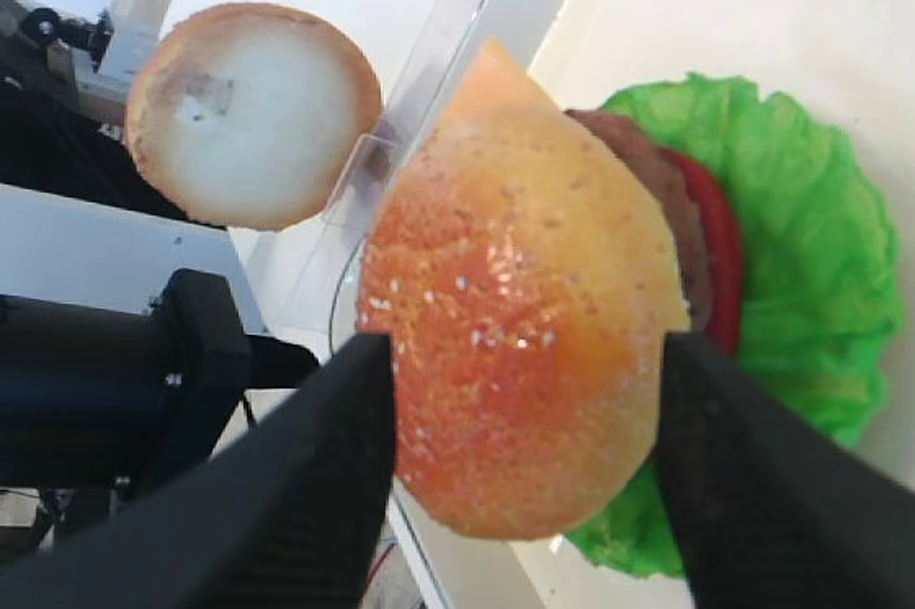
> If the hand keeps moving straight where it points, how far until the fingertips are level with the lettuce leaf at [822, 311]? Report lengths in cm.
~3.6 cm
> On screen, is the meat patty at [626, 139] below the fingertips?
no
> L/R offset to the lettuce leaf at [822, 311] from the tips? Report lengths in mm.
59 mm right
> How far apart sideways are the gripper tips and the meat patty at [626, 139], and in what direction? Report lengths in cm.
2.4 cm right
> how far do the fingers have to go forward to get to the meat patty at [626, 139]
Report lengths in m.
~0.073 m
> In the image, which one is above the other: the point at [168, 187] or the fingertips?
the point at [168, 187]
